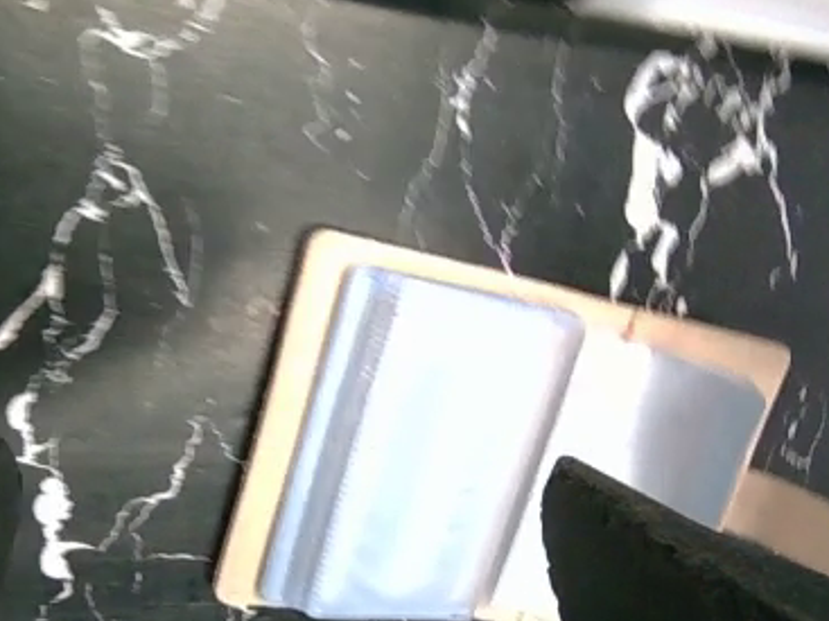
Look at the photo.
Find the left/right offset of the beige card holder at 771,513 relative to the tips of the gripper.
15.5 cm to the right
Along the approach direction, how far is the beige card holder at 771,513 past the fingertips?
6.2 cm
